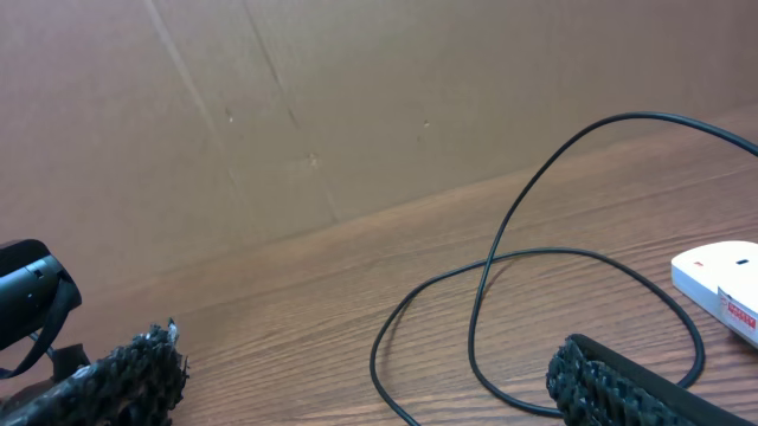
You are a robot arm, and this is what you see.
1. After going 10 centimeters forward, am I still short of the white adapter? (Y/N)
Y
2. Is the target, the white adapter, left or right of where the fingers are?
right
